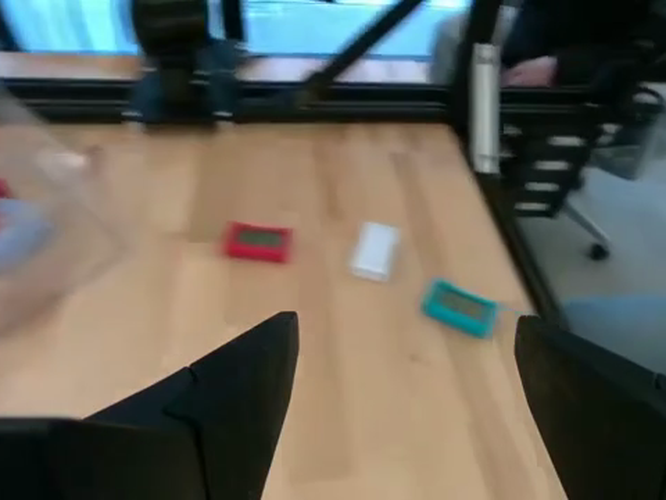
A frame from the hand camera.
Question: Tell me the distance from the camera to pixel (x=231, y=136).
Answer: 573mm

Question: Tell me the distance from the viewpoint to pixel (x=258, y=204).
Answer: 493mm

Question: Please verify whether the lens is less than 200mm from pixel (x=178, y=302).
Answer: no

Question: Compare the depth of pixel (x=115, y=304) and pixel (x=310, y=125); which is closer to the camera?
Answer: pixel (x=115, y=304)

